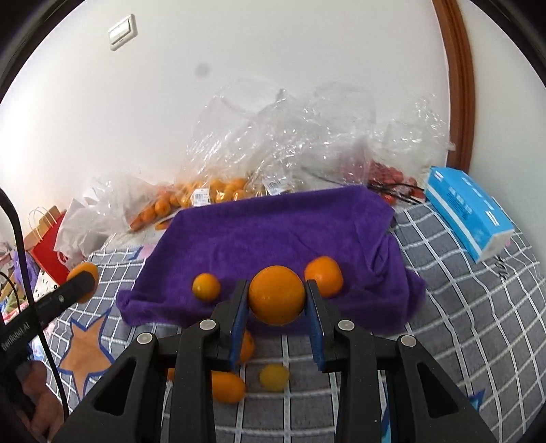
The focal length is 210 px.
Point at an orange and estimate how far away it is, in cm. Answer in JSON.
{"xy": [275, 291], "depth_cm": 9.9}
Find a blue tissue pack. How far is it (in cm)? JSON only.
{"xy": [448, 189], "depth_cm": 22.6}
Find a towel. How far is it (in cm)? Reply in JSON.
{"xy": [230, 240], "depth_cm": 32.0}
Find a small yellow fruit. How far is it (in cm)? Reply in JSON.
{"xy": [273, 376], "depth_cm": 14.8}
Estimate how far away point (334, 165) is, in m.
0.320
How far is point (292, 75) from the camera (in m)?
0.343
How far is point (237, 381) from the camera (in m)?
0.146
